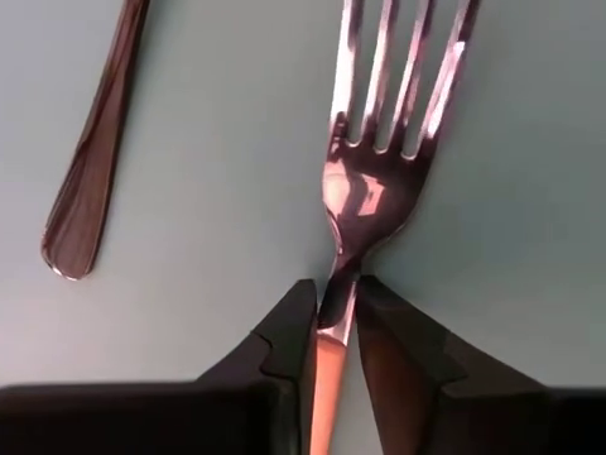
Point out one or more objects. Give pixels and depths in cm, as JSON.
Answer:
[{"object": "orange handle", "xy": [328, 389], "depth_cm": 11.6}]

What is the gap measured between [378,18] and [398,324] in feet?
0.208

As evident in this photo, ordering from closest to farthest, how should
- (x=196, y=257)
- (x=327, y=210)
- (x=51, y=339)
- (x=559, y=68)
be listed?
(x=559, y=68) < (x=327, y=210) < (x=196, y=257) < (x=51, y=339)

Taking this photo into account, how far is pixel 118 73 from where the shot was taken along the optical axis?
0.106m

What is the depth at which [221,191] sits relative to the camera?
0.360 feet

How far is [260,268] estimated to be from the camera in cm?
11.5

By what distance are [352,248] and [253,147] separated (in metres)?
0.035

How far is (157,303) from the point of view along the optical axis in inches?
5.23

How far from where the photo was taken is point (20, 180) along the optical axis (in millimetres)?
132

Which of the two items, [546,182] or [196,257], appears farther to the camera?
[196,257]

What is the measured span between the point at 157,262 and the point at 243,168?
0.044m

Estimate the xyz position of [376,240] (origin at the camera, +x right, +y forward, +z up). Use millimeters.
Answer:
(18, 98, -3)

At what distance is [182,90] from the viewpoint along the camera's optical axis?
0.338ft

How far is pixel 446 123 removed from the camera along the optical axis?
8.7 centimetres

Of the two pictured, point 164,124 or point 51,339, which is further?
point 51,339

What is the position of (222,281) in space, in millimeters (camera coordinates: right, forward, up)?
(-24, 121, -16)

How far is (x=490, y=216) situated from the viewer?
0.090m
